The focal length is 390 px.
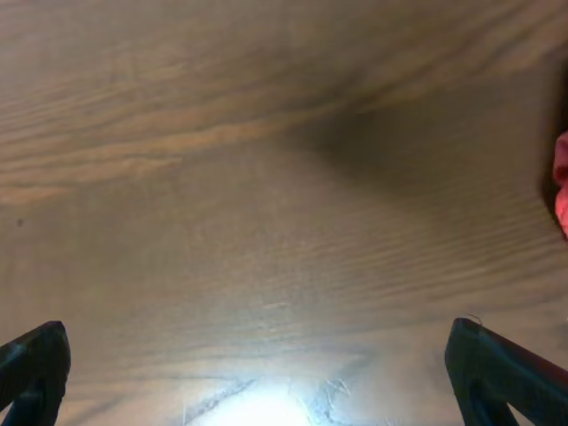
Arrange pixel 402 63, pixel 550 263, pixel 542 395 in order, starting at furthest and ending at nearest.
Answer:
pixel 402 63, pixel 550 263, pixel 542 395

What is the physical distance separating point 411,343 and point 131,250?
225 mm

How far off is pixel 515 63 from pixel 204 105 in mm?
242

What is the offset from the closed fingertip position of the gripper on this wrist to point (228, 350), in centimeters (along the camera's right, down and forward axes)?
(-3.4, 7.0, 19.3)

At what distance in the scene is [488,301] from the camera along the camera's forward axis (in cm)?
27.4

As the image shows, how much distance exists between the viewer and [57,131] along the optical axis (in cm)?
33.6

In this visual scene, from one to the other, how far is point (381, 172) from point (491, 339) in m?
0.22

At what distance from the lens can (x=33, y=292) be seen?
314 millimetres

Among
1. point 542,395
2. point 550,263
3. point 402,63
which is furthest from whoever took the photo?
point 402,63

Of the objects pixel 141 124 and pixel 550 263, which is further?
pixel 141 124

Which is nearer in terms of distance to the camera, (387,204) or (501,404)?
(501,404)

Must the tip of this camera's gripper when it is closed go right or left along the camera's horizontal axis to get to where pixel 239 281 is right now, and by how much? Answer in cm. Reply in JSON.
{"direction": "left", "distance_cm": 2.7}

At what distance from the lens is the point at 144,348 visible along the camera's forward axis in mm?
295

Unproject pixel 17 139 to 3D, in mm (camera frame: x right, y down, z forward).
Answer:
(-251, -70, 340)

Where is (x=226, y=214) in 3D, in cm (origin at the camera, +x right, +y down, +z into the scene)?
(-4.6, 0.1, 30.5)

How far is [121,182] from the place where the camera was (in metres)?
0.32

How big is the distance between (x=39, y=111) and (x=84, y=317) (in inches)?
7.74

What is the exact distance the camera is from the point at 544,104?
29.1cm

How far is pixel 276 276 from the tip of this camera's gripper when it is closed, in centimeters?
19.9

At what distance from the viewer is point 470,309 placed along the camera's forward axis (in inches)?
10.80

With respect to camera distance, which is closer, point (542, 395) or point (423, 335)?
point (542, 395)

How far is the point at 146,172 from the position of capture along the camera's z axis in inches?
12.54

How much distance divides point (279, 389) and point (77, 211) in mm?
223

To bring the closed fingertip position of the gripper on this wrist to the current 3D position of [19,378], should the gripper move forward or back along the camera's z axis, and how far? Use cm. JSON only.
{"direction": "back", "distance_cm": 2.2}

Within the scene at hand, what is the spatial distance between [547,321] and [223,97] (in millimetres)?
288

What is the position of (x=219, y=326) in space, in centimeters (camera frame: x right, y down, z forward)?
(-5.0, 8.7, 29.2)

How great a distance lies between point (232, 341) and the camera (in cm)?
28.9
